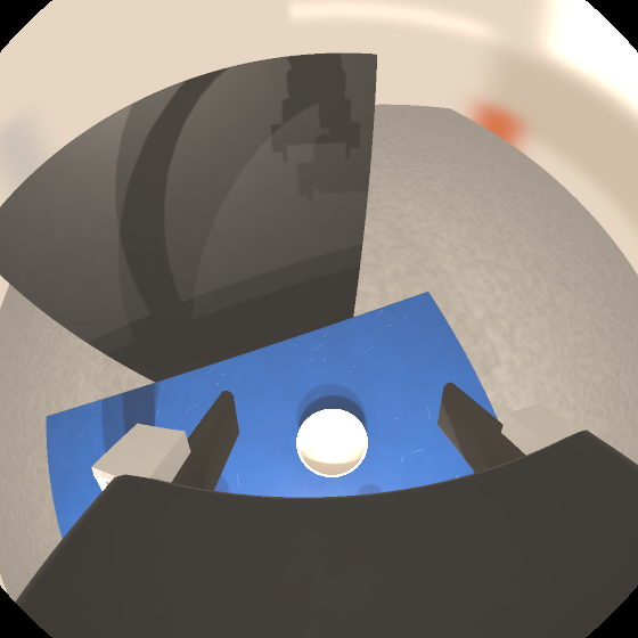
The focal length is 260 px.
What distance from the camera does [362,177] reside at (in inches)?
22.42

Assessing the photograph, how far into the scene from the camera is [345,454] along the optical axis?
1.173 ft

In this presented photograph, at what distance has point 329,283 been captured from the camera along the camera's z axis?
0.912 meters

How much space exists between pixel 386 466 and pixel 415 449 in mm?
53

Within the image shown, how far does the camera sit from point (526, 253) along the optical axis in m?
1.618

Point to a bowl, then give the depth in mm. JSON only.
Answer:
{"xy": [332, 442], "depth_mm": 368}

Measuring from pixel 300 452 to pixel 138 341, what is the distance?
2.551ft

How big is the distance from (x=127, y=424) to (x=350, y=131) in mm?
760

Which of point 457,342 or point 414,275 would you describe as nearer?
point 457,342

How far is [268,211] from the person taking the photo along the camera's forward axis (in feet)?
1.879

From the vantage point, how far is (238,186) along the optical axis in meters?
0.487

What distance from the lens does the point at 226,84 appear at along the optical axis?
294 mm

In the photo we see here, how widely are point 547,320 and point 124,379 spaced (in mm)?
2845

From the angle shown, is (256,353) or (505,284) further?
(505,284)

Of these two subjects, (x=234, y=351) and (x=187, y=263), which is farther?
(x=234, y=351)

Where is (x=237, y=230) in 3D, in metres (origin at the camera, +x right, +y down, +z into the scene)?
(-0.200, -0.216, 0.588)

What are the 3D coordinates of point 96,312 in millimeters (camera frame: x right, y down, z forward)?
(-685, -19, 589)

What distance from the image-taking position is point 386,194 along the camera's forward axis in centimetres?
196.1
